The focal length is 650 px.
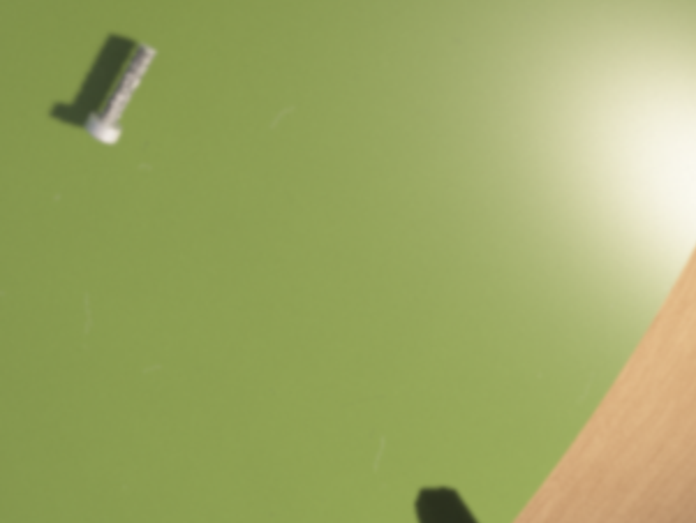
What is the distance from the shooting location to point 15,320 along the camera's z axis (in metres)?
0.191

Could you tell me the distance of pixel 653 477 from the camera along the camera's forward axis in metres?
1.919

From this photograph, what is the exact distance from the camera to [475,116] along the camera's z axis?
0.192 m

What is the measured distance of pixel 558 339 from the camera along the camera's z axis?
24.6cm

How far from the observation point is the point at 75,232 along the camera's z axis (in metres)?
0.181

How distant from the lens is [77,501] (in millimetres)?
240

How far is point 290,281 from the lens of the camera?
0.207 meters

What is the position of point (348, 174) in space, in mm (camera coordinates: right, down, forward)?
(0, -25, 193)

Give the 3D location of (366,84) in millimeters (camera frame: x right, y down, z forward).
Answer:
(7, -49, 180)

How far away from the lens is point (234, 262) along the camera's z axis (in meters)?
0.199
